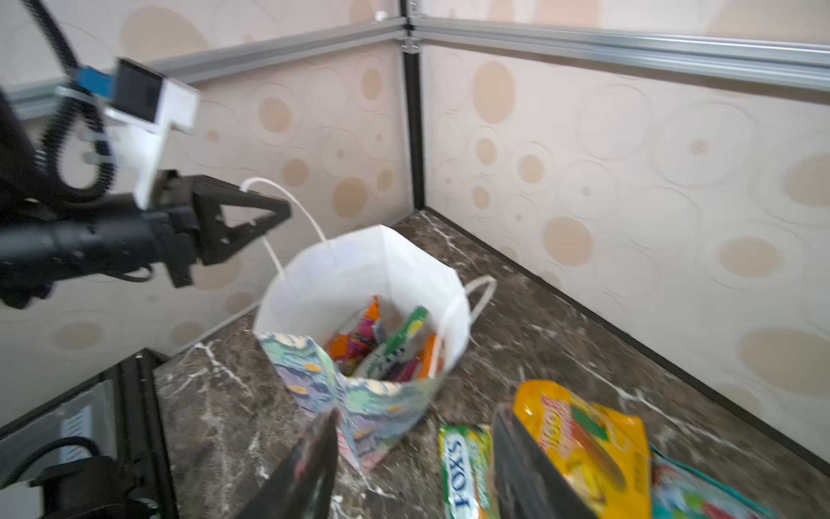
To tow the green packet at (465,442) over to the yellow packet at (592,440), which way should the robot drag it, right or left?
right
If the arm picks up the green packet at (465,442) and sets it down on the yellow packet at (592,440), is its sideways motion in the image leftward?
no
